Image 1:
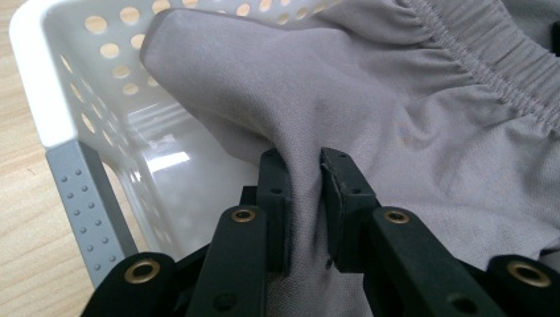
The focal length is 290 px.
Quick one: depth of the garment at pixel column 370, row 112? 0.157 m
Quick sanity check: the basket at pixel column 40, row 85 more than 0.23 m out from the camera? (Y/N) N
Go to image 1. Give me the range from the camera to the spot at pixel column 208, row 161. 0.184 m
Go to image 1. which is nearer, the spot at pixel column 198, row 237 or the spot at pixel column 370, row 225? the spot at pixel column 370, row 225
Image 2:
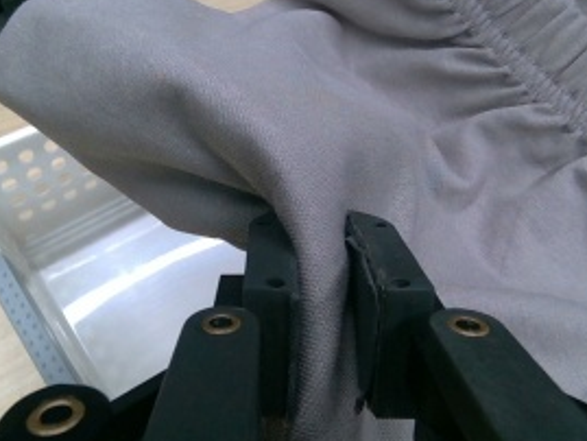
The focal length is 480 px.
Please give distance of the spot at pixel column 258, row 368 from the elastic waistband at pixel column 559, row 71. 0.164 m
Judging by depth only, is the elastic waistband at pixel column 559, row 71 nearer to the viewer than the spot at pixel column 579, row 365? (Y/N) N
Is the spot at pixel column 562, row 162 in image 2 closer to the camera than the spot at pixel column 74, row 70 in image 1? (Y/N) N
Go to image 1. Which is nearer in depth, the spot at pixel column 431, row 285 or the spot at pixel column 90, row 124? the spot at pixel column 431, row 285
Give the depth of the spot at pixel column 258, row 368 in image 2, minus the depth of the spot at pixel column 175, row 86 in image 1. -0.039 m
